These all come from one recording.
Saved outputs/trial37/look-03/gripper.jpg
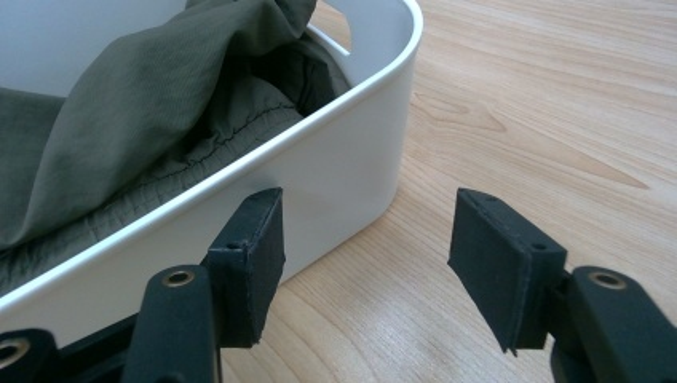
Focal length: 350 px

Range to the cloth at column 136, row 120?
about 0.179 metres
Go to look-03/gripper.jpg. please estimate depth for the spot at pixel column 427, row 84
about 0.235 metres
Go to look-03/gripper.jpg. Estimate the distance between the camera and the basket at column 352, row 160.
about 0.112 metres
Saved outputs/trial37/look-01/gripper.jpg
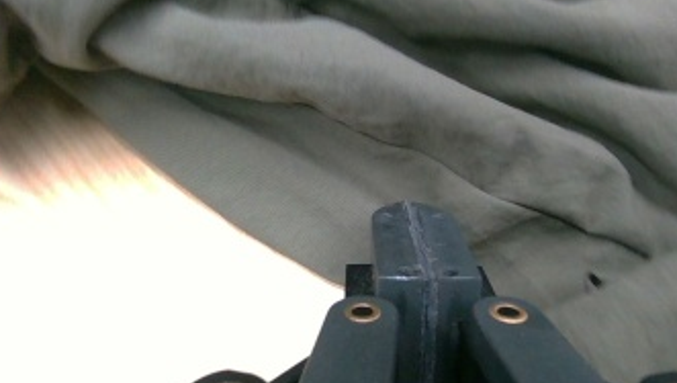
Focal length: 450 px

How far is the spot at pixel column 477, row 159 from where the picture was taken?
about 0.113 metres
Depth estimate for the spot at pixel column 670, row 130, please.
about 0.104 metres
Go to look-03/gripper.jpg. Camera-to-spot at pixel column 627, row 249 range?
about 0.154 metres
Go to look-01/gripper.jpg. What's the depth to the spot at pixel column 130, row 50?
about 0.120 metres
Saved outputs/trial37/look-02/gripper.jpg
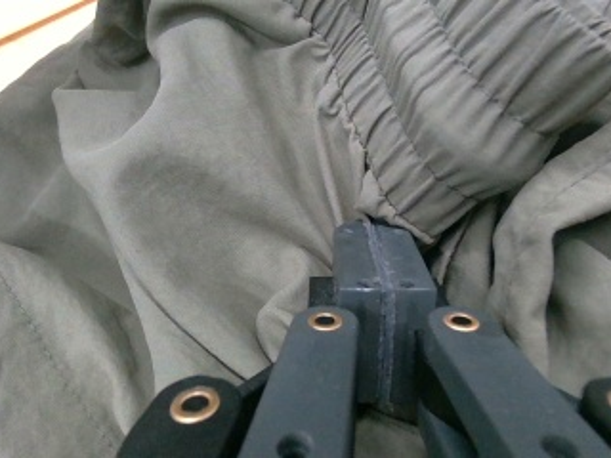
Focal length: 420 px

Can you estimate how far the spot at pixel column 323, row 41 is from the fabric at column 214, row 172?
about 0.061 metres
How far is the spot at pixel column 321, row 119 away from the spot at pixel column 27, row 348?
about 0.108 metres
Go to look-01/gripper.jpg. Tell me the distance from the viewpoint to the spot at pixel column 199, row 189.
about 0.115 metres
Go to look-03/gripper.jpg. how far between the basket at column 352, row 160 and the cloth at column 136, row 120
about 0.130 metres
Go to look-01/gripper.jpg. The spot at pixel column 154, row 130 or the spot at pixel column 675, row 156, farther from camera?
the spot at pixel column 154, row 130
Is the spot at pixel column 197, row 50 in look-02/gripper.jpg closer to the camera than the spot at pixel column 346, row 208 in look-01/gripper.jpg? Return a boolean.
false
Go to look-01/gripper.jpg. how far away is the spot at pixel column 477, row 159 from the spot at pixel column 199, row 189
about 0.071 metres
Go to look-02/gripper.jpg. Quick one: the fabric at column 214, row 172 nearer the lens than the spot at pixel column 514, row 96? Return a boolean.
false
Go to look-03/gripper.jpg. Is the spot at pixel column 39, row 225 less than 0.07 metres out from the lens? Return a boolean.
false
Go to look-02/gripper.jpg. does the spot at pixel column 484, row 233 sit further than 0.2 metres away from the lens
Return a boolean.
false
